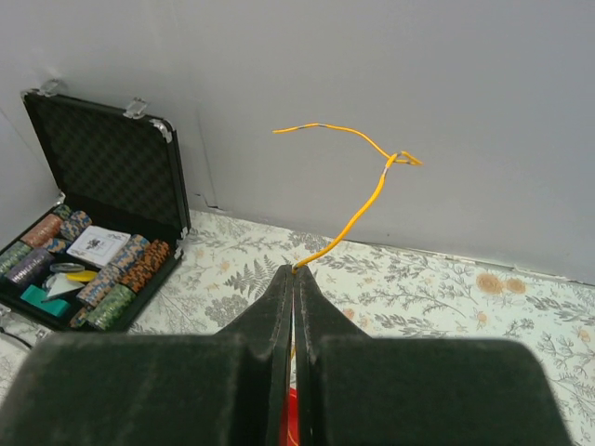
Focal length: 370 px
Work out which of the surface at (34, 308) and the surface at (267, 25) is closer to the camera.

surface at (267, 25)

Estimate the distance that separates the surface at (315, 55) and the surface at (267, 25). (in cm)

6.8

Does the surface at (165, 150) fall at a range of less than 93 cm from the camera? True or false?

True

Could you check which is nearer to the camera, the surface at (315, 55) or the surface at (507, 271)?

surface at (315, 55)

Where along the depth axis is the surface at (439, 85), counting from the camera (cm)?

43.5

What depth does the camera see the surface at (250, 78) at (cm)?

49.9

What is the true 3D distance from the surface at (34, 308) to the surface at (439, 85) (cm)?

65.6

